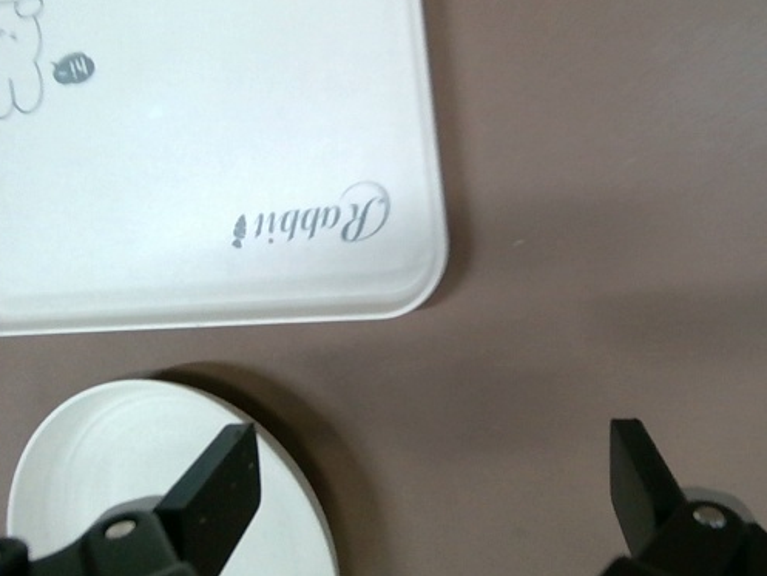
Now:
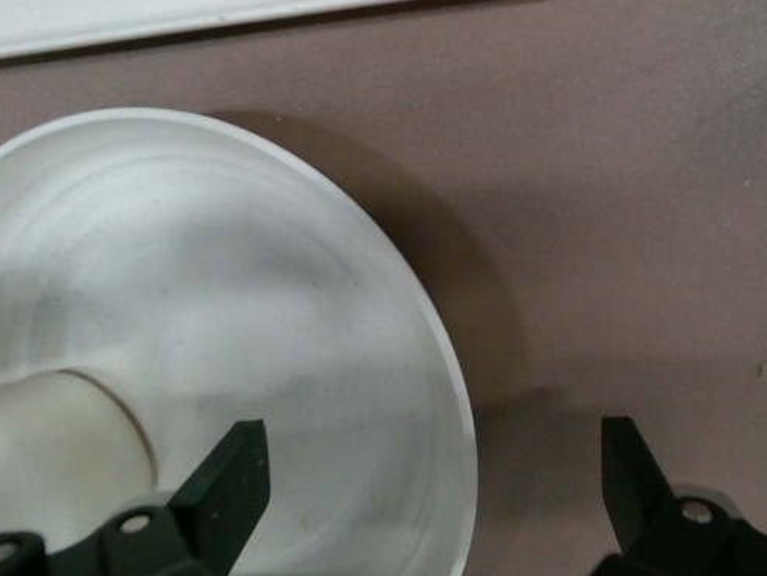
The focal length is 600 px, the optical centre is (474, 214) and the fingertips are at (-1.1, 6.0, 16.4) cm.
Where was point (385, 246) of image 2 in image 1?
[292, 473]
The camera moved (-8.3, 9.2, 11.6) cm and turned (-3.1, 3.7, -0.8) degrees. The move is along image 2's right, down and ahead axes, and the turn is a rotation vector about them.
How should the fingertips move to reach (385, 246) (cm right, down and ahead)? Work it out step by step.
Match in image 1: (292, 473)
Lens distortion: small
Without the rotation = (292, 473) rotated by (3.1, -3.7, 0.8) degrees = (250, 438)
Shift in y = 438 - 246 = 192 px
Pixels from centre = 438 - 214 = 224 px
Depth = (focal length * move down - pixels from centre * move ahead) / shift = (600 * 9.2 - 224 * 11.6) / 192 = (5520 - 2598.4) / 192 = 2921.6 / 192 = 15.2 cm
Right of the camera = (x - centre x) * depth / focal length = (385 - 474) * 15.2 / 600 = -2.3 cm
Down from the camera = (y - centre y) * depth / focal length = (246 - 214) * 15.2 / 600 = 0.8 cm
From the fingertips = (right, down, depth) - fingertips = (-2.3, 0.8, 15.2) - (-1.1, 6.0, 16.4) = (-1.2, -5.2, -1.2) cm
If I closed now, would that point be between the fingertips? no
